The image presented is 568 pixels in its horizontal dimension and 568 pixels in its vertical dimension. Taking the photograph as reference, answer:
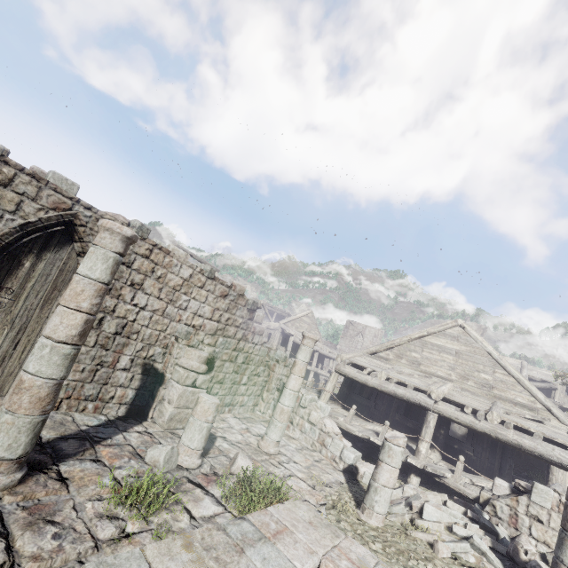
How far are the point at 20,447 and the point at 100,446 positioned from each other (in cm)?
214

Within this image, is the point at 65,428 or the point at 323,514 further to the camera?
the point at 323,514

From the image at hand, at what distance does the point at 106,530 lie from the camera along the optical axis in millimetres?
3832

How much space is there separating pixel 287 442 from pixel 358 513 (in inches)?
151

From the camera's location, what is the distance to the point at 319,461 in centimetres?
997

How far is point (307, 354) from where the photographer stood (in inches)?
380

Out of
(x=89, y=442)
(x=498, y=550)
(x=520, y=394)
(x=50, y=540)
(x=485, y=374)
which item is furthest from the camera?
(x=485, y=374)

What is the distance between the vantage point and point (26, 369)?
13.2 feet

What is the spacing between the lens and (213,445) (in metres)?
8.08

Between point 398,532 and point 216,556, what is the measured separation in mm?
5299

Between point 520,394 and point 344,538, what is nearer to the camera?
point 344,538

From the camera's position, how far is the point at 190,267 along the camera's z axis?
8680mm

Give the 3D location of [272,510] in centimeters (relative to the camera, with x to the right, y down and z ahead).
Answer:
(-23, 430, 538)

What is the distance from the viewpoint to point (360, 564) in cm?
481

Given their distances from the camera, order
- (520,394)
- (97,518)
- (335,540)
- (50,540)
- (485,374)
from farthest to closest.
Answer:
1. (485,374)
2. (520,394)
3. (335,540)
4. (97,518)
5. (50,540)

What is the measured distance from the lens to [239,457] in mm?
7094

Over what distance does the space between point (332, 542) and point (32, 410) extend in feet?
17.8

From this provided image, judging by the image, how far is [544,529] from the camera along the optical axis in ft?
23.2

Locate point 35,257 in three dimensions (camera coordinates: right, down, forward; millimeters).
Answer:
(-5290, -556, 6035)

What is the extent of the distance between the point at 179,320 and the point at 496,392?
13229mm

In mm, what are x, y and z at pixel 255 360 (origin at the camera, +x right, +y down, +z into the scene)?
(-1184, 3151, 11656)

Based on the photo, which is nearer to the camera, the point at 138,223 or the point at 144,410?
the point at 138,223

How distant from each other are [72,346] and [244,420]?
8.18 meters
